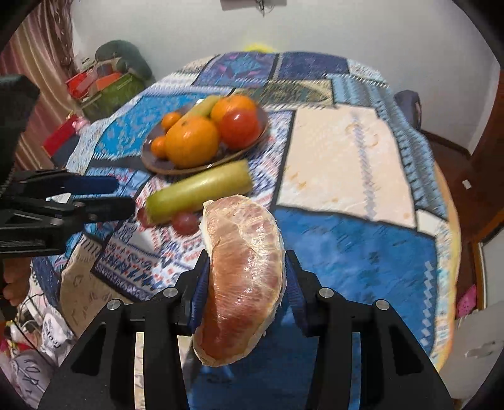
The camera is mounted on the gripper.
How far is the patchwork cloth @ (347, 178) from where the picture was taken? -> It's about 20.0 cm away.
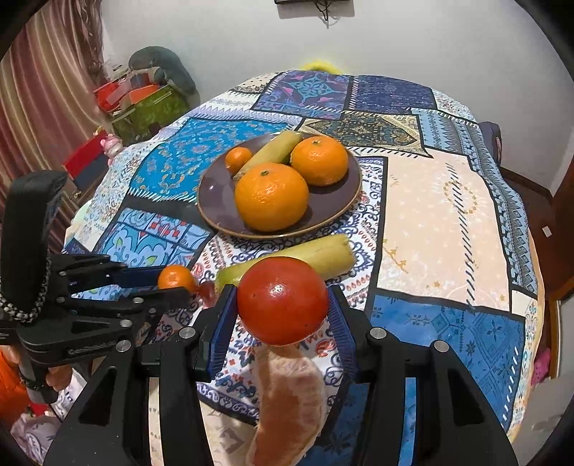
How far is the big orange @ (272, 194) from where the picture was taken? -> It's about 17.9 cm away.
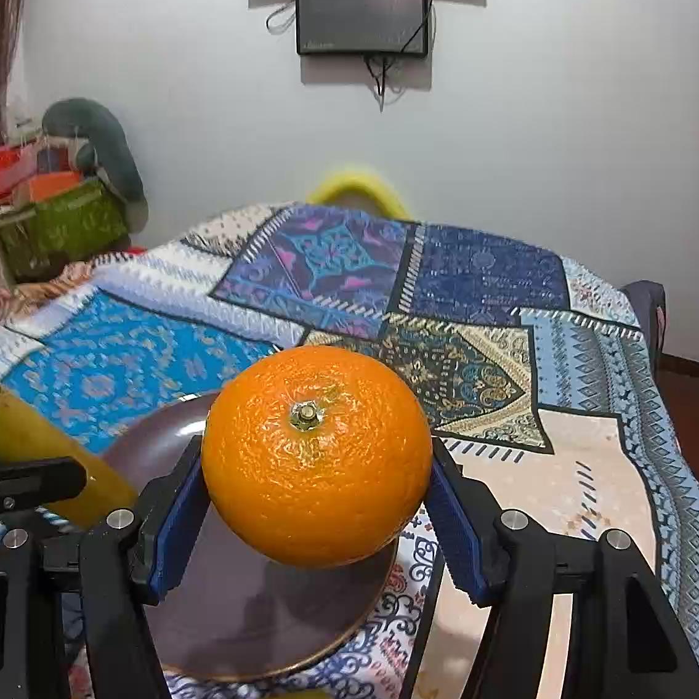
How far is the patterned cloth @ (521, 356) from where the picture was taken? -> It's about 35.1 cm away.
